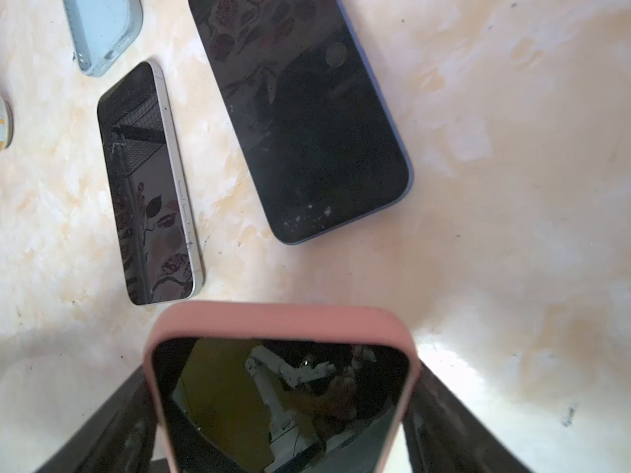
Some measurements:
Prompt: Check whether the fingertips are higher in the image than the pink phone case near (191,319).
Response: no

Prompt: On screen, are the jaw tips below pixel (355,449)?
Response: no

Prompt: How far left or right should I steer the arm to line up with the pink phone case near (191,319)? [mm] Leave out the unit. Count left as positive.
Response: 24

